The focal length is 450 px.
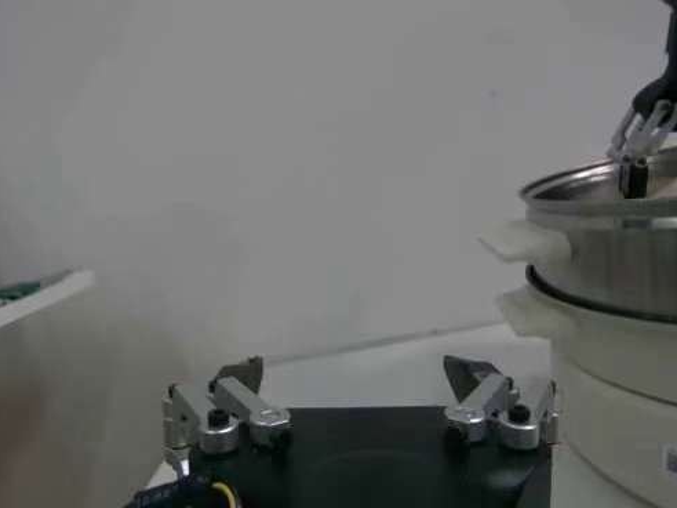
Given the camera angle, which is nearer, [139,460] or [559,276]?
[559,276]

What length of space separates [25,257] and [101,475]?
1.307ft

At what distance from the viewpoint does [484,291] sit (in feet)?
2.216

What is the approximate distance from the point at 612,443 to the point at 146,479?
744 millimetres

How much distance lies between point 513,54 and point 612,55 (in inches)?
5.05

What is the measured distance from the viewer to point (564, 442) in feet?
1.291

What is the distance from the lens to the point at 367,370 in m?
0.620

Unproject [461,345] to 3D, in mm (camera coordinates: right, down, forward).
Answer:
(171, 128, 634)

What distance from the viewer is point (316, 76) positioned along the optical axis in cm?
62.7

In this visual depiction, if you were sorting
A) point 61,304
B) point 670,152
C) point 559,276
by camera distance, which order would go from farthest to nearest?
1. point 61,304
2. point 670,152
3. point 559,276

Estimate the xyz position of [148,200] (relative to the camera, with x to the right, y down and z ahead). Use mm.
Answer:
(-287, -80, 677)

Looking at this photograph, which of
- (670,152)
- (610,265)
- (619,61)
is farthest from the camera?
(619,61)

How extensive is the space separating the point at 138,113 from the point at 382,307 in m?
0.457

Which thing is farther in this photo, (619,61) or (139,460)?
(139,460)

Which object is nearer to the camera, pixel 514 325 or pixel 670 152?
pixel 514 325

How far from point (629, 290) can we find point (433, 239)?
390mm

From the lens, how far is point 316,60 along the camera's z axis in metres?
0.623

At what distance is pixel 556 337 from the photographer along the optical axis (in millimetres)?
333

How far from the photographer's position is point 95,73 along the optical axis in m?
0.643

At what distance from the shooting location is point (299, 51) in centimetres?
62.2

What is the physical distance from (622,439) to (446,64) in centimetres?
49.0

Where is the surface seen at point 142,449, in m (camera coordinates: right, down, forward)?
(-0.337, 0.335, 0.764)

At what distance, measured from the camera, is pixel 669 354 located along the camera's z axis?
0.887ft
